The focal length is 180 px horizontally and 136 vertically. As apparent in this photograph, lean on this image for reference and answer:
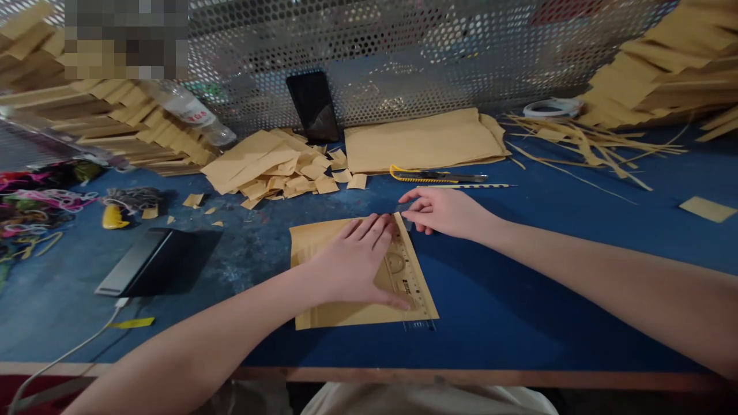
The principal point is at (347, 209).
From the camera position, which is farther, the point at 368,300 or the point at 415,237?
the point at 415,237

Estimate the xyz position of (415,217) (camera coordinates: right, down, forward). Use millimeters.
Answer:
(97, 16, 263)

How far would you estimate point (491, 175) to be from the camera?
327mm

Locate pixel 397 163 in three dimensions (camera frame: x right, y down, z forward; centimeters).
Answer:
(9.9, -12.3, 36.9)

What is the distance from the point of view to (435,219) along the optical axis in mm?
249

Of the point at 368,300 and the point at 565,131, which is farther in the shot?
the point at 565,131

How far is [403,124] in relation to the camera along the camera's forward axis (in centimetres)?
43.4

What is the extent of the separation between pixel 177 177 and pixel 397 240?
55.7 centimetres

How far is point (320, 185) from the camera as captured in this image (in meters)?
0.362

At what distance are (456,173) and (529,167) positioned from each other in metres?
0.132

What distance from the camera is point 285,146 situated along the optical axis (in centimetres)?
40.5

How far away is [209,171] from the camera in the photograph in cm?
38.9

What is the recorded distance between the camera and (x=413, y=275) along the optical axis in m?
0.251

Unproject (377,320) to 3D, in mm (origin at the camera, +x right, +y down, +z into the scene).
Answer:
(36, 180, 225)

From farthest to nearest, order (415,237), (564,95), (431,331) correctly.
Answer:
(564,95) > (415,237) > (431,331)

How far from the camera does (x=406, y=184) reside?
34.7cm

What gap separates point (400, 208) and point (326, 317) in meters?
0.230

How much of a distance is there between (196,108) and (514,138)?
2.041 feet

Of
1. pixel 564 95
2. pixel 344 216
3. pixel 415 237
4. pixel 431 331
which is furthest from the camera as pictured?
pixel 564 95

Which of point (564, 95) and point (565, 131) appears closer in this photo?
point (565, 131)

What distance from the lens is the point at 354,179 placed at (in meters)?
0.358

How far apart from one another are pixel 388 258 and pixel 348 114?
0.436m

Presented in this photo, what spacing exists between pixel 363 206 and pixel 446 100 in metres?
0.384
